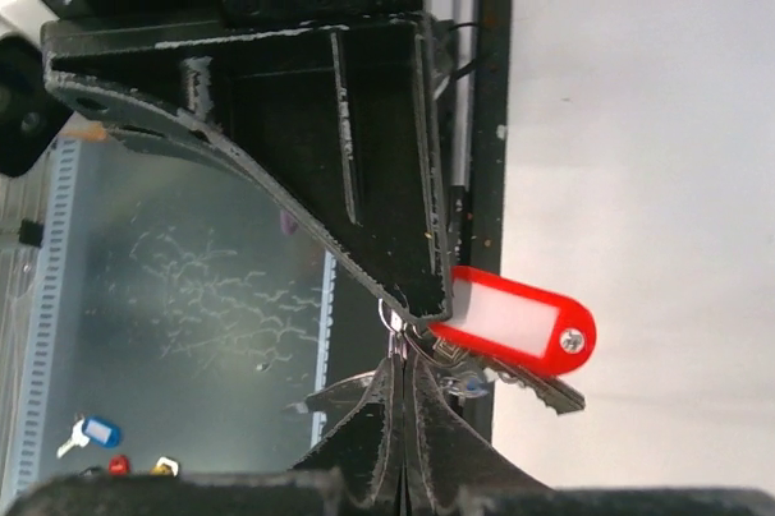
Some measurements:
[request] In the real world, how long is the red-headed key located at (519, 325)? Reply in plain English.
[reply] Roughly 0.040 meters at its longest.
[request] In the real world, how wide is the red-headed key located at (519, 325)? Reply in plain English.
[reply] 0.021 meters, roughly.
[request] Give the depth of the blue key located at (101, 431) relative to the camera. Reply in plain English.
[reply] That's 0.574 meters.
